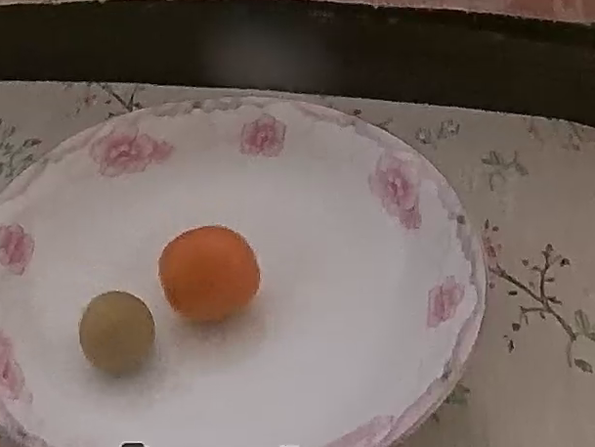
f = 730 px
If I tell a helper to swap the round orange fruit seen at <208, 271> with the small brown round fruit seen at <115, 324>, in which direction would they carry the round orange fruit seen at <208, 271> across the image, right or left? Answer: Left
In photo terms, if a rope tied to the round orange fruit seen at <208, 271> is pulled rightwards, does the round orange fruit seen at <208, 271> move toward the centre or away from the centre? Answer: Toward the centre
